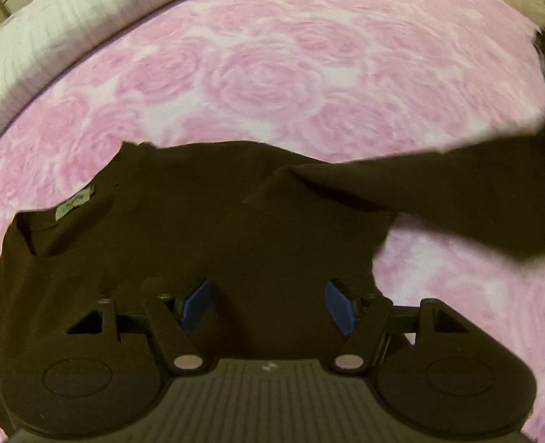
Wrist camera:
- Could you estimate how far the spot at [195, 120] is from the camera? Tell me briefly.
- Close to 25.9 cm.
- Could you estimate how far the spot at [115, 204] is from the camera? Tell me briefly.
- Close to 21.9 cm.
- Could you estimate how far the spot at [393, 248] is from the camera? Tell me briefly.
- Close to 19.4 cm.
